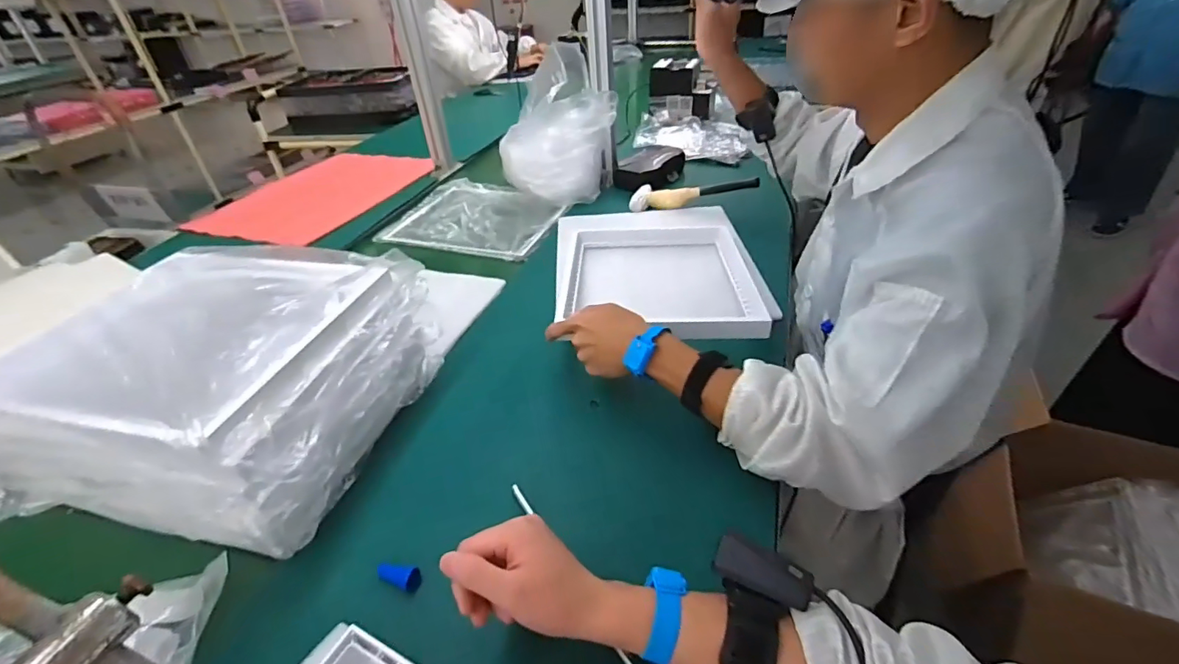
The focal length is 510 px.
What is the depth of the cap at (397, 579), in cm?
46.5
